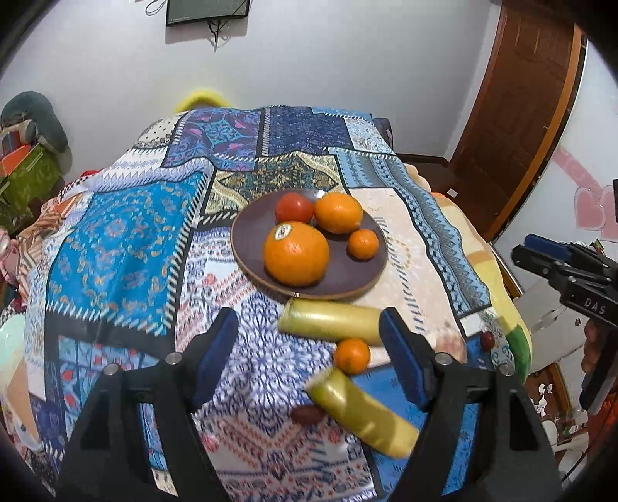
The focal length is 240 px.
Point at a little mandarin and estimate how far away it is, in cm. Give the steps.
Pixel: (363, 243)
Edges: (347, 242), (379, 247)
Size in the image = √((379 - 347)² + (247 - 242)²) = 32 px
True size ≈ 3.9 cm
Distance from the camera = focal length × true size / size in the image = 240 × 3.9 / 32 = 29.2 cm
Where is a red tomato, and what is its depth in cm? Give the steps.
Pixel: (294, 208)
Edges: (275, 207), (314, 208)
Size in the image = √((314 - 275)² + (208 - 207)²) = 39 px
True size ≈ 4.8 cm
Distance from the camera = focal length × true size / size in the image = 240 × 4.8 / 39 = 29.5 cm
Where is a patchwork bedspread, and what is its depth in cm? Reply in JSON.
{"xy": [116, 247], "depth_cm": 22.2}
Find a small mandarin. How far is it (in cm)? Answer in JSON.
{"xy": [352, 355], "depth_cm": 19.0}
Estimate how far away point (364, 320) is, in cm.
21.1
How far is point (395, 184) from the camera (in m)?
0.443
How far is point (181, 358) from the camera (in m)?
0.068
